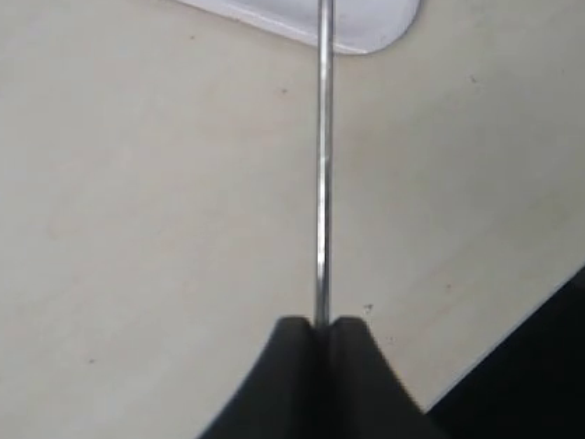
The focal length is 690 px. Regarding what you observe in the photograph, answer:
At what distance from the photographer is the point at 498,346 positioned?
291mm

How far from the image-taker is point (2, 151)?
0.742ft

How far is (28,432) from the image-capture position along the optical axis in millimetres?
227

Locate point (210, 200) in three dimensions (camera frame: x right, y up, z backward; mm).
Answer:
(-29, 7, -249)

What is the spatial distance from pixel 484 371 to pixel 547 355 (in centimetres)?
3.3

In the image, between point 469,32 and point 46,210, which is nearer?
point 46,210

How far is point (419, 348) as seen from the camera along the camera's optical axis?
27.7cm

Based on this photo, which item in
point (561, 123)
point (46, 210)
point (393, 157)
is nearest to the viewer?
point (46, 210)

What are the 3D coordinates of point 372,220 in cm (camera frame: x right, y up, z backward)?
(3.2, 0.0, -27.1)

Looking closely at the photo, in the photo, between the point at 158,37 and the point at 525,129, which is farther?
the point at 525,129

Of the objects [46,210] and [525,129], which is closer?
[46,210]

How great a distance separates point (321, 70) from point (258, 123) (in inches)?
1.27

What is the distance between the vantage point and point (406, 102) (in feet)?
0.909

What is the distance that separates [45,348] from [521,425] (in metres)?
0.192

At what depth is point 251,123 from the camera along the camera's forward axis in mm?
254

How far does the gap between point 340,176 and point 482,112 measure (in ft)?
0.237

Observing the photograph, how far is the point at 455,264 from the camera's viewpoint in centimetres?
28.3

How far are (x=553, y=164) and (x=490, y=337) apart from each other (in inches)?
3.23

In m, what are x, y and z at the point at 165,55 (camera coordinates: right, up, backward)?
(-0.045, 0.059, -0.244)

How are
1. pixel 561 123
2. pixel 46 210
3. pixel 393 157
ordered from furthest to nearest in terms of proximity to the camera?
pixel 561 123 → pixel 393 157 → pixel 46 210

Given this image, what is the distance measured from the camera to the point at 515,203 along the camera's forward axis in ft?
0.966

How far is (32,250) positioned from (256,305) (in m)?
0.078

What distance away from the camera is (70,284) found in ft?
0.763
